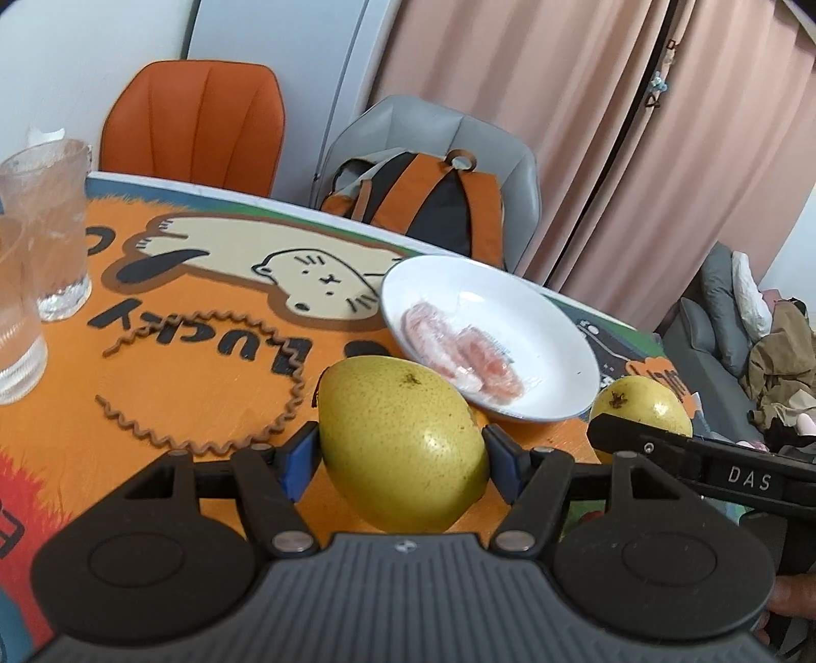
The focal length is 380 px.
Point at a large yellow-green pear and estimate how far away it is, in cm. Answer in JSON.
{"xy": [401, 438], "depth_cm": 11.4}
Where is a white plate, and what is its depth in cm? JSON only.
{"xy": [554, 360], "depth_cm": 35.0}
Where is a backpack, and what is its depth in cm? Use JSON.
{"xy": [434, 201], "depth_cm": 69.2}
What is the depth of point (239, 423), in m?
0.213
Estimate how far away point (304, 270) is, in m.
0.358
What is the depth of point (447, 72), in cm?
116.9
